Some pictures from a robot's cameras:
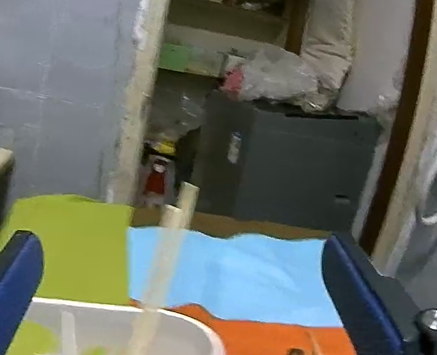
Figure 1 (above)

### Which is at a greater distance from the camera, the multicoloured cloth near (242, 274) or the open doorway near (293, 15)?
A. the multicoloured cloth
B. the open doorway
B

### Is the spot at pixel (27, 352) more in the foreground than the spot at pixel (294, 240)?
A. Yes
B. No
A

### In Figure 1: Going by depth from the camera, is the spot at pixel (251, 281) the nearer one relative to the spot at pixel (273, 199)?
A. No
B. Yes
B

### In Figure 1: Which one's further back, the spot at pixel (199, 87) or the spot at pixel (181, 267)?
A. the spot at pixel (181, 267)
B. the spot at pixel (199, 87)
B

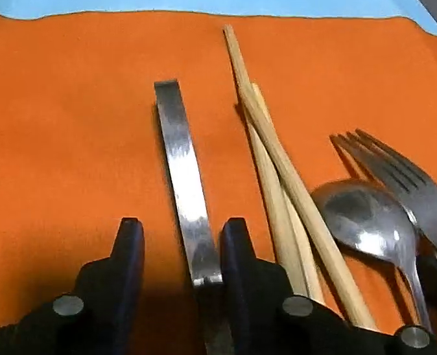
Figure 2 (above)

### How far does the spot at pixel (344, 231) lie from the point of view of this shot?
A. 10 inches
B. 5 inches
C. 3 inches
B

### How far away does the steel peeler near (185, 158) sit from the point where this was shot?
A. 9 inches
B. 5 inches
B

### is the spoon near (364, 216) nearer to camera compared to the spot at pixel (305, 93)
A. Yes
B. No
A

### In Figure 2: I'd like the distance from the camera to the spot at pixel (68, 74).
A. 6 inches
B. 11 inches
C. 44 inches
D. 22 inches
A

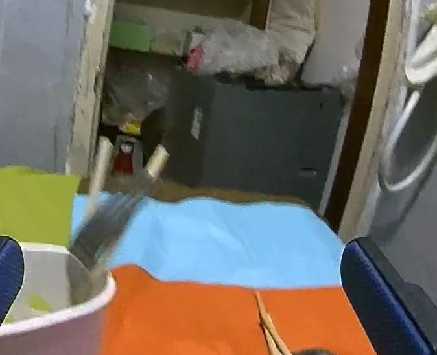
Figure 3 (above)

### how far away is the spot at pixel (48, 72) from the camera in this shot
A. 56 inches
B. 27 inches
B

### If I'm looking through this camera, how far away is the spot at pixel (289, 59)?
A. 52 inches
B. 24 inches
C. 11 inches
A

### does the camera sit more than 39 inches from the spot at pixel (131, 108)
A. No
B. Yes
B

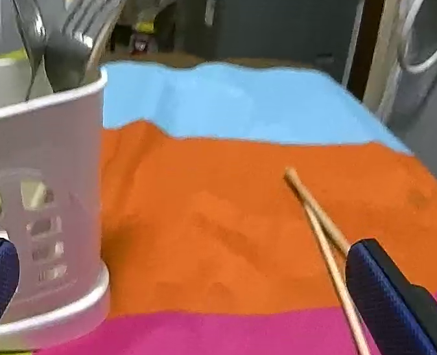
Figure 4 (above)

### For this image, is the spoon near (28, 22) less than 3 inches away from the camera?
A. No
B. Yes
A

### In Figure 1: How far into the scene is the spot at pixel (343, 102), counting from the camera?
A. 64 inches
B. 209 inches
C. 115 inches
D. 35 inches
A

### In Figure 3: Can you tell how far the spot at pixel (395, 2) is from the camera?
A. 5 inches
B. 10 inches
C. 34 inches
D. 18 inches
C

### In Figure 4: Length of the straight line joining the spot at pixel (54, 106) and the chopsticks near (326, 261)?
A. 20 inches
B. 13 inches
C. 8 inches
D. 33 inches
C

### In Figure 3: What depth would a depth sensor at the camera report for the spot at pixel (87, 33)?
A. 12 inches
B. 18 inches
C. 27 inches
C

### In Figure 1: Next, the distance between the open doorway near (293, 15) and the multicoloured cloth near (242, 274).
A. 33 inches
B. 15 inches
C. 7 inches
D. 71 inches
D

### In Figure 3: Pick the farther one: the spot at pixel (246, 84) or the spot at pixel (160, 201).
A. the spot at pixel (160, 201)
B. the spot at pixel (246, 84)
B

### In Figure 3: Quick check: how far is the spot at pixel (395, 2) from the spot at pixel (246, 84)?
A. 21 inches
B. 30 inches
A

